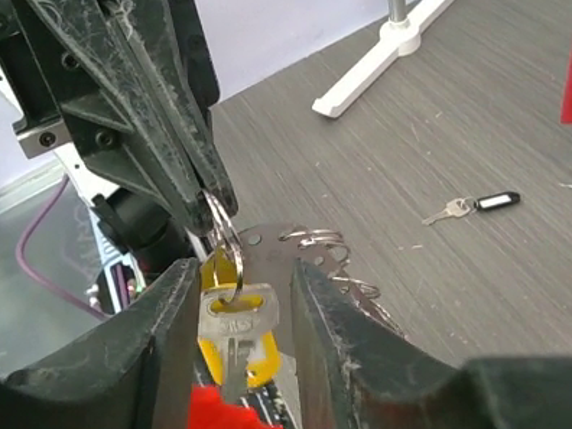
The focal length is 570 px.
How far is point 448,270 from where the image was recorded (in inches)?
23.21

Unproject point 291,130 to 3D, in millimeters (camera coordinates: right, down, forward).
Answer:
(6, -117, 791)

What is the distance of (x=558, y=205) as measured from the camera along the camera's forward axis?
604 millimetres

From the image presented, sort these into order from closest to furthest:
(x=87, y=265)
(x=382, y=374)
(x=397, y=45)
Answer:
(x=382, y=374), (x=87, y=265), (x=397, y=45)

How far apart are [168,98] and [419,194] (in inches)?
21.21

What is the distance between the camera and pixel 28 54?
0.623 feet

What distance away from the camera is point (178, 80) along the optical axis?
0.158 m

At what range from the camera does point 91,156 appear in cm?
20.4

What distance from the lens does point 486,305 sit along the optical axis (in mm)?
557

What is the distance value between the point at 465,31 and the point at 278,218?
40.0 cm

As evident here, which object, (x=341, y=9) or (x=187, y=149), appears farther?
(x=341, y=9)

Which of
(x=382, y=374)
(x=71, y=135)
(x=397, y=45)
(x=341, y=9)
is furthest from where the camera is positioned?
(x=341, y=9)

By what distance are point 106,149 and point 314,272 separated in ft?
0.353

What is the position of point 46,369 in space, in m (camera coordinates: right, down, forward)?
(-0.032, 0.021, 0.075)

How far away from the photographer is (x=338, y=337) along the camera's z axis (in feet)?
0.299

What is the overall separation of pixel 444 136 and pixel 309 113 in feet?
0.632

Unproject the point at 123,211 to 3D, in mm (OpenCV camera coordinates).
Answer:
(-167, -3, 576)

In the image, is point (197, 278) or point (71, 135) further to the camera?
point (71, 135)

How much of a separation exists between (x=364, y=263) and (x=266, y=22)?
0.451 m

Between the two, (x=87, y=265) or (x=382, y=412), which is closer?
(x=382, y=412)

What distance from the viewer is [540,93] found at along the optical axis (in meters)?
0.708

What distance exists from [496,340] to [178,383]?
1.591 feet

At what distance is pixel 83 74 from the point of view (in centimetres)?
18.8
